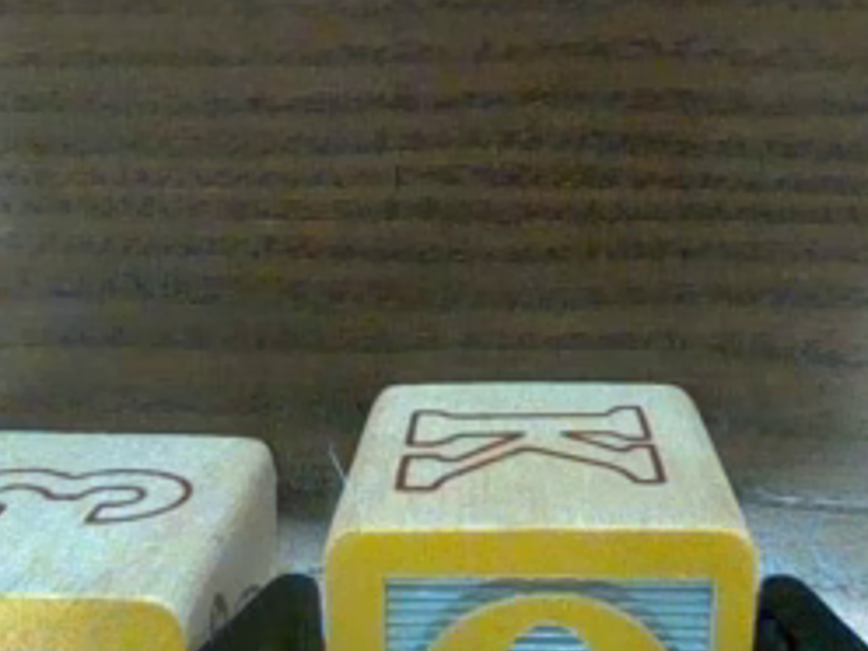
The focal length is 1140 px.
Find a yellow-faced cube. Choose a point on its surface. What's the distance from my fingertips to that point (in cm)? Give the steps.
Where the fingertips would meet: pixel (509, 647), depth ≈ 9.5 cm
Yellow-faced cube: pixel (540, 551), depth ≈ 7.6 cm
Forward = object depth - fingertip depth = 7.6 - 9.5 = -1.9 cm
Right of the fingertips ≈ 0.2 cm
Down from the fingertips ≈ -1.3 cm
Straight-line distance = sqrt(forward^2 + right^2 + down^2) = sqrt((-1.9)^2 + 0.2^2 + (-1.3)^2) = 2.3 cm
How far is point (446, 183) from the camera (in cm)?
10.2
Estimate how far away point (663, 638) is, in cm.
7.7
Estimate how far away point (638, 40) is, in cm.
9.9
